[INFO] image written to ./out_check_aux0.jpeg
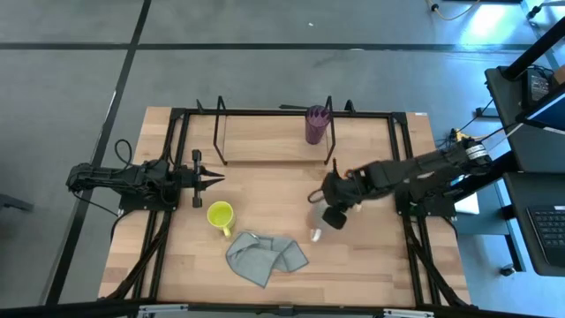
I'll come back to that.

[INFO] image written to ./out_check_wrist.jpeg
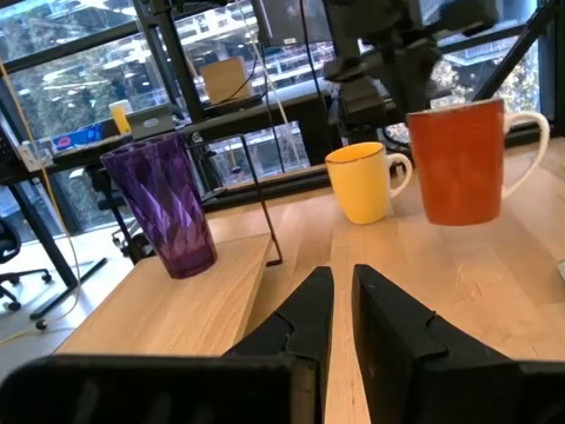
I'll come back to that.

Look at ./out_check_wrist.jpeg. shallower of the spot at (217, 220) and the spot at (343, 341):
the spot at (343, 341)
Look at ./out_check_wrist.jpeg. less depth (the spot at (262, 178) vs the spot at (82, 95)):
the spot at (262, 178)
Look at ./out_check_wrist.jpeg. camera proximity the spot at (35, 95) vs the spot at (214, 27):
the spot at (214, 27)
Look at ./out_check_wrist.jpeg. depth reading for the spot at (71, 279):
8.0 feet
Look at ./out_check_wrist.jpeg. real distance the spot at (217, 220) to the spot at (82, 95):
9.5 feet
